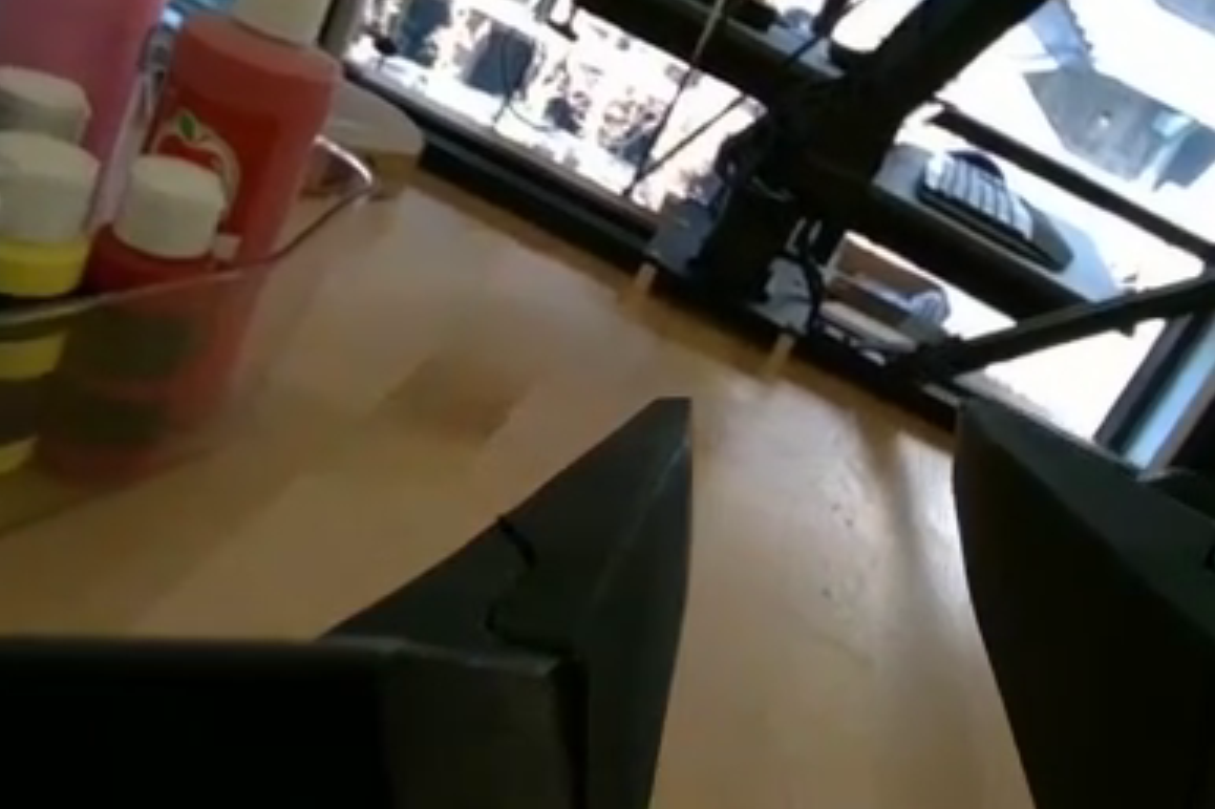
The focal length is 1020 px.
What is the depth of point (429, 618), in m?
0.06
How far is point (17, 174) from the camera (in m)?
0.27
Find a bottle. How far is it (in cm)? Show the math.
Position in the image: (42, 171)
Opposite edges: (5, 473), (42, 138)
Span in the image = √((42 − 5)² + (473 − 138)²) = 337 px
Physical span ≈ 9.4 cm
Depth = focal length × physical span ÷ span in the image = 1020 × 9.4 ÷ 337 = 28.5 cm
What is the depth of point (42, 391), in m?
0.28
